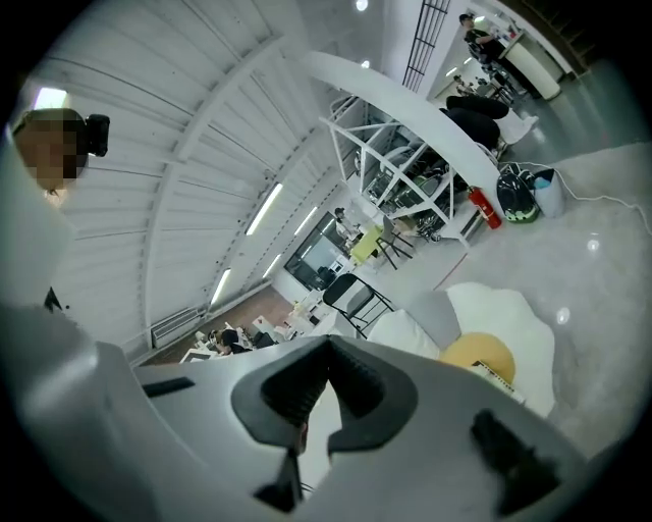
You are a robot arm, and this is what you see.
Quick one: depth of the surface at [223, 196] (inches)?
~85.9 in.
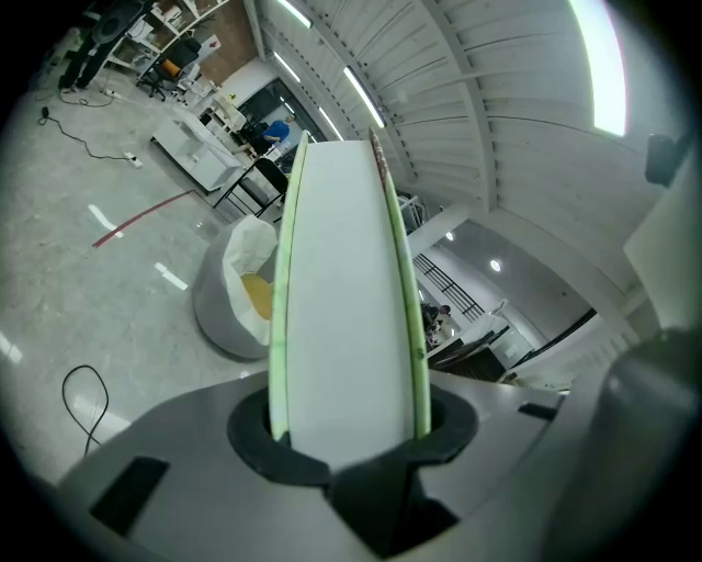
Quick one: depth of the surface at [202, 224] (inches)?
~47.2 in.
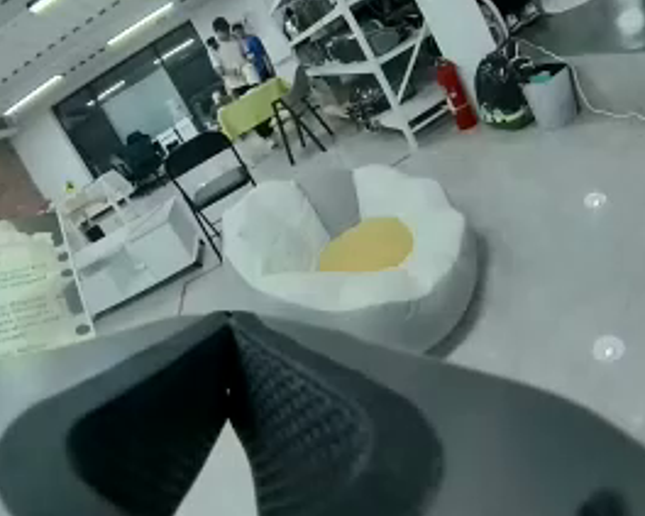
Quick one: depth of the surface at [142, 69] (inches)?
~192.6 in.
